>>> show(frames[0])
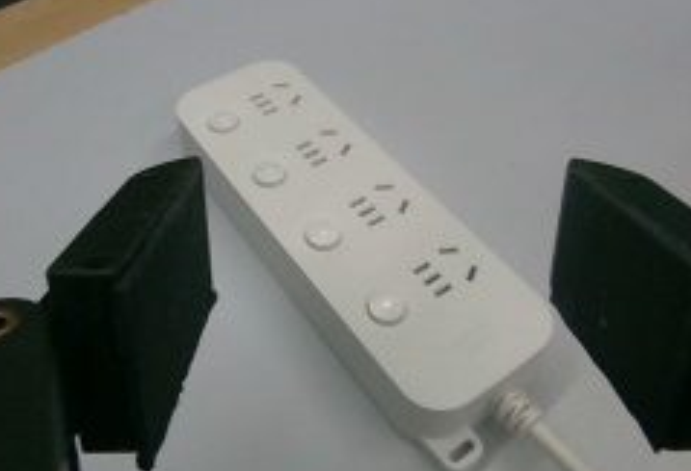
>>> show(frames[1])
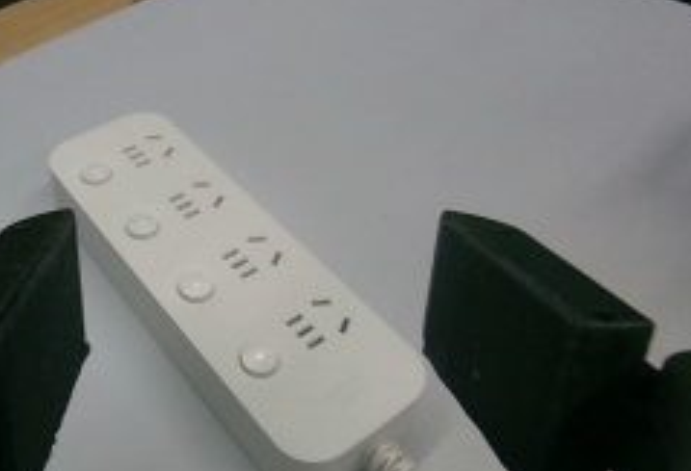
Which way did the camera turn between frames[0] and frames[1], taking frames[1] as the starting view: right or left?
Left

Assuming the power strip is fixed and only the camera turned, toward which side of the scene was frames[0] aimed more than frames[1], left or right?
Left

